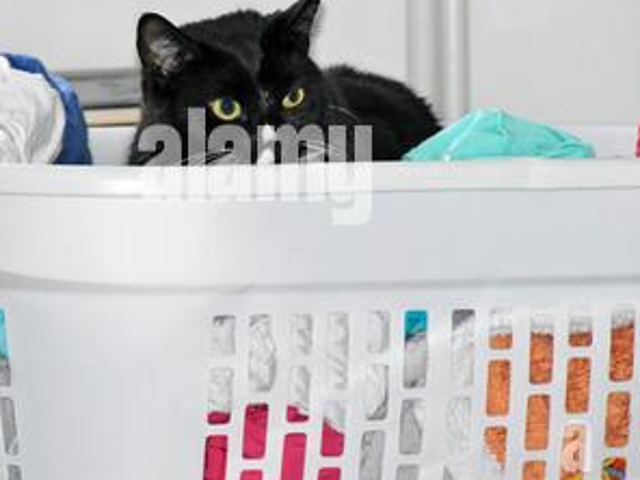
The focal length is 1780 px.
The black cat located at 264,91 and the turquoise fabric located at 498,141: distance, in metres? 0.185
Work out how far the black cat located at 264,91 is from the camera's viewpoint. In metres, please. 1.319
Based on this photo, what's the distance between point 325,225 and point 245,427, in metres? 0.141
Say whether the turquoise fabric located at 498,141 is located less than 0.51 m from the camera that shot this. no
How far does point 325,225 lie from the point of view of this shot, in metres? 1.117
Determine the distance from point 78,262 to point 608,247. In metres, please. 0.341
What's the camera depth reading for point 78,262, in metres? 1.115
